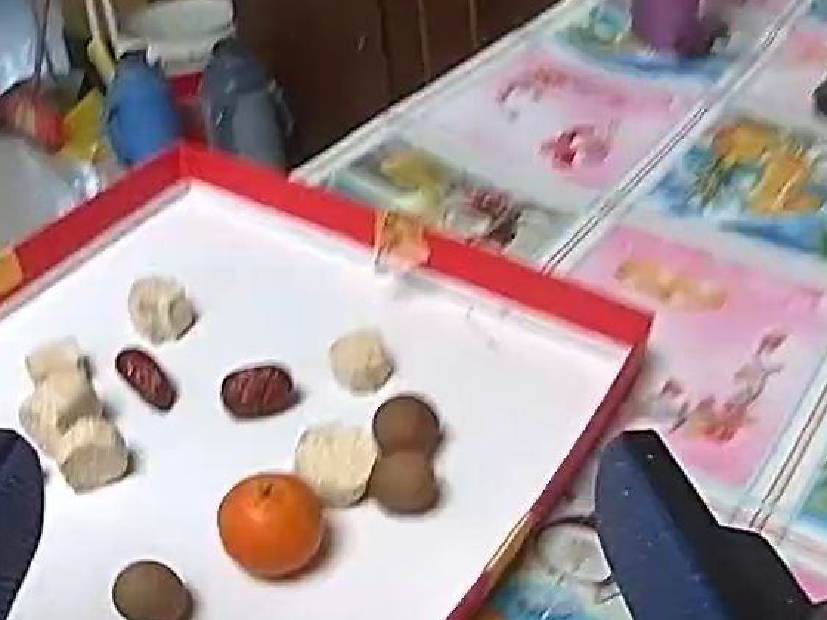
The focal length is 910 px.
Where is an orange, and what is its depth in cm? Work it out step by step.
Location: (268, 523)
Edge pixels: (217, 525), (322, 525)
Span in pixels = 322 - 217 = 105 px
Physical span ≈ 3.2 cm
Depth = focal length * physical span / span in pixels = 910 * 3.2 / 105 = 27.7 cm
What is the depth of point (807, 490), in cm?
27.4
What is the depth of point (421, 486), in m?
0.285
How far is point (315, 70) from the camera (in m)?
1.833
